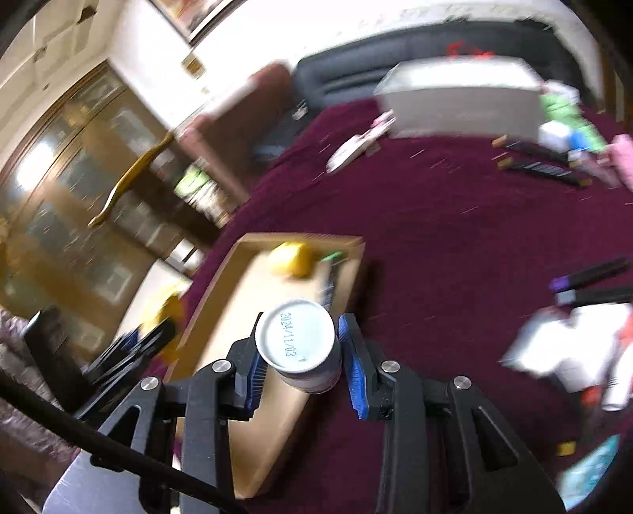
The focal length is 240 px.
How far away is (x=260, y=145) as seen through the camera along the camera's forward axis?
4.409ft

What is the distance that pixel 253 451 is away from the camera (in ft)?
0.673

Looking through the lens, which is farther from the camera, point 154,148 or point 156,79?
point 156,79

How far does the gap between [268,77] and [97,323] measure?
3.240 m

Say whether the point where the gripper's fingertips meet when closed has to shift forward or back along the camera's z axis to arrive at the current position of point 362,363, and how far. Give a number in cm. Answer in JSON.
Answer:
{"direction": "back", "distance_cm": 5.1}

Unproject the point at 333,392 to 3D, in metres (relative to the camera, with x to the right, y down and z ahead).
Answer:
(0.029, 0.129, 0.214)

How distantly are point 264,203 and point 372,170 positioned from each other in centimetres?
21.9

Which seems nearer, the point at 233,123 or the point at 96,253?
the point at 233,123

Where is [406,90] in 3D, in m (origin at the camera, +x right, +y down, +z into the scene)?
(0.168, -0.279, 0.302)

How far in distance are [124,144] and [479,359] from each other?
133.59 inches

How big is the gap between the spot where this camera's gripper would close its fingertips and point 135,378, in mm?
134

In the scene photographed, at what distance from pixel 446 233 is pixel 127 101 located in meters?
3.527

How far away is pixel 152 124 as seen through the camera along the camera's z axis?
2331 mm

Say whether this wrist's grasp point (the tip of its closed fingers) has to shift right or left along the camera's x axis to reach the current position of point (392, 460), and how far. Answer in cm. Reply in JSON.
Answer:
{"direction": "right", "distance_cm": 1.9}

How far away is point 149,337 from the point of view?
0.539 ft

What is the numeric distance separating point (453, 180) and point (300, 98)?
59.95 inches

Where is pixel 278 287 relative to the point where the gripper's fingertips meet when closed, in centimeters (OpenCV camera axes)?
(-3.5, -0.1, 19.8)

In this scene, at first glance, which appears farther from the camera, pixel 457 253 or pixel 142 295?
pixel 142 295

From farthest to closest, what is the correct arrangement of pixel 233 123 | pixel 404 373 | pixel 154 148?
1. pixel 233 123
2. pixel 154 148
3. pixel 404 373

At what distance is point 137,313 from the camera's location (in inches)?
89.83

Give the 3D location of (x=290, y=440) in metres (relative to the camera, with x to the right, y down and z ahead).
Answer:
(-0.012, 0.173, 0.189)

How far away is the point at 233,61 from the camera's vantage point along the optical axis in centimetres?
151.7

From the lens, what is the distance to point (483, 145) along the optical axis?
0.273m

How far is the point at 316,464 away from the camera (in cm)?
17.3

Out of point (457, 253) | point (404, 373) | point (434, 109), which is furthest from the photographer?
point (434, 109)

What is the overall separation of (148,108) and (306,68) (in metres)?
2.349

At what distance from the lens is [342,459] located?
0.550ft
